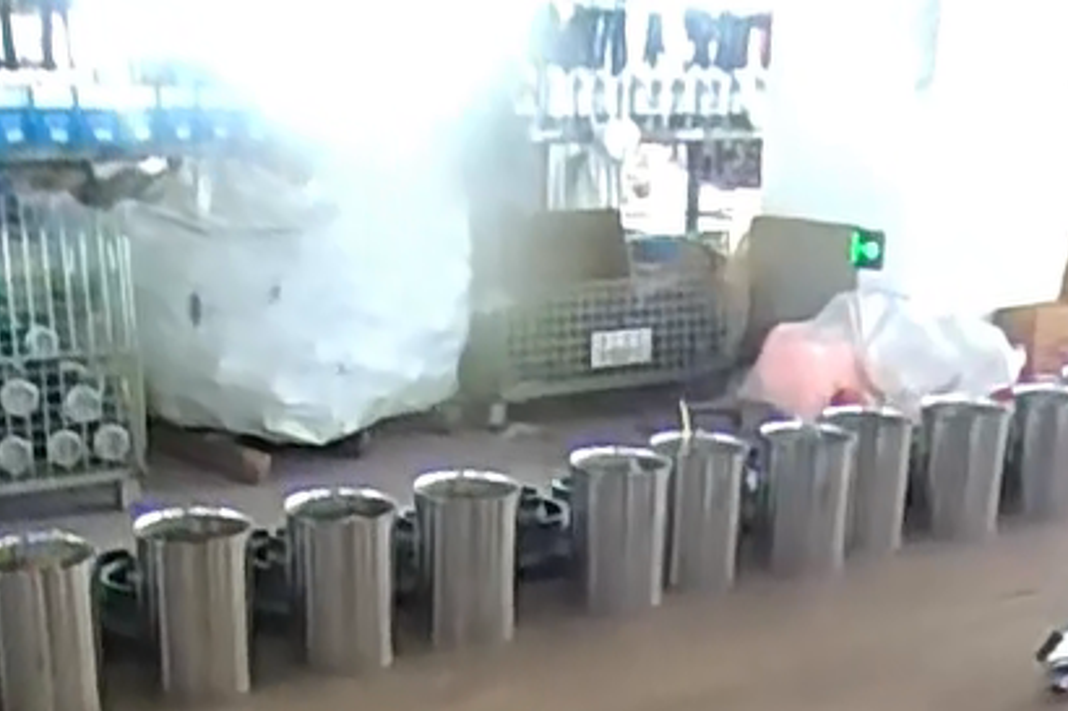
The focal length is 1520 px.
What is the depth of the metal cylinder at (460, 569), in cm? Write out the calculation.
Opposite edges: (467, 468), (467, 645)
Actual span ≈ 15.7 cm
Span in pixels = 645 - 468 = 177 px
Depth = focal length × actual span / span in pixels = 1520 × 15.7 / 177 = 134.8 cm
